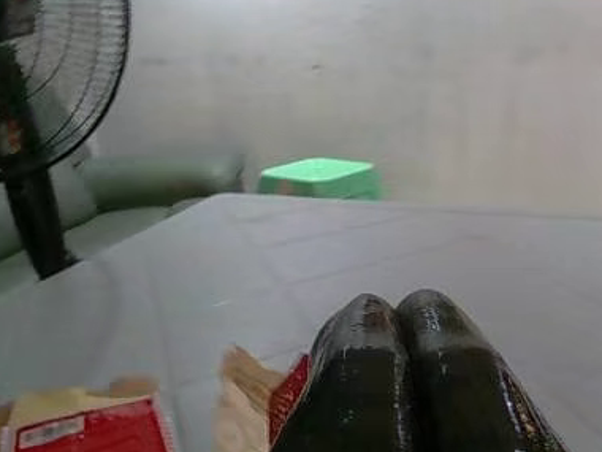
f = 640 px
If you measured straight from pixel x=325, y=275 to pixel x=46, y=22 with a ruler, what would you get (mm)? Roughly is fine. 446
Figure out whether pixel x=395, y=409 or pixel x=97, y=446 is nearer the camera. pixel x=395, y=409
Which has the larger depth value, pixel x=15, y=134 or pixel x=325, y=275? pixel x=15, y=134
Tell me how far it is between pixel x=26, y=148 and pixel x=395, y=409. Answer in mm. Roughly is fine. 877
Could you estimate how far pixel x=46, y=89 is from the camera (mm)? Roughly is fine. 801
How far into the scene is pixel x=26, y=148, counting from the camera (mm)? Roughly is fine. 854
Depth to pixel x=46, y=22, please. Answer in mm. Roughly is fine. 755
